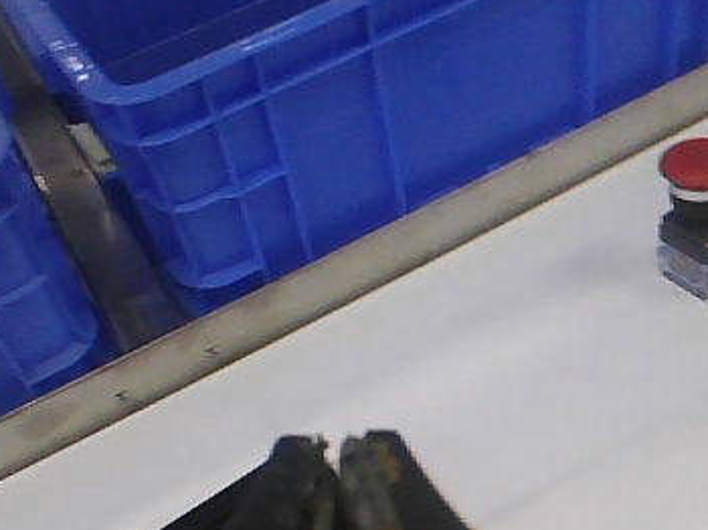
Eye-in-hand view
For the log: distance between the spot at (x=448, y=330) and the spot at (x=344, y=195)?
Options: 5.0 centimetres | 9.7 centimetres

9.7 centimetres

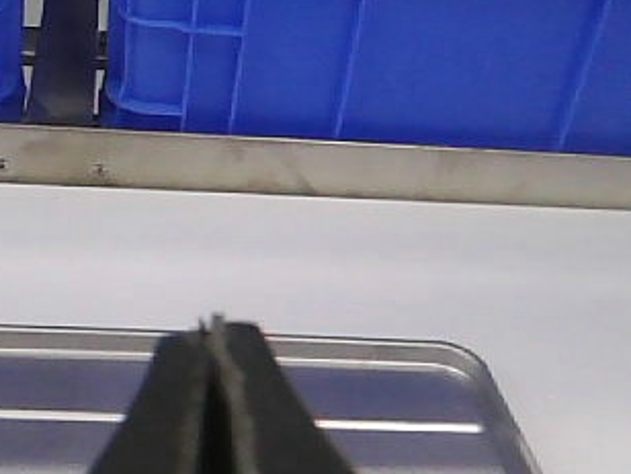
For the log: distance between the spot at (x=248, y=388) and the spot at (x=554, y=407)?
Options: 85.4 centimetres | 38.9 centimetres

38.9 centimetres

